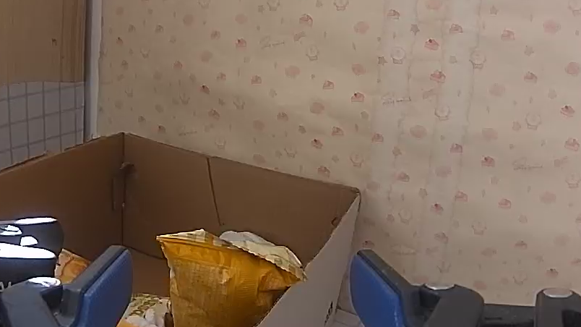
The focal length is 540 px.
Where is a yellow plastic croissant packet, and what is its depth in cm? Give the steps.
Position in the image: (229, 279)
Endpoints: (171, 309), (286, 288)
Size in the image = √((286 − 171)² + (309 − 288)²) = 117 px
Physical size ≈ 5.9 cm
Depth = focal length × physical size / size in the image = 540 × 5.9 / 117 = 27.2 cm
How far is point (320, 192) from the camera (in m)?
0.407
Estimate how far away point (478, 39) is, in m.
0.344
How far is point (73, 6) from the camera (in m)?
0.511
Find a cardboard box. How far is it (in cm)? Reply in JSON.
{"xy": [117, 188], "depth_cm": 48.3}
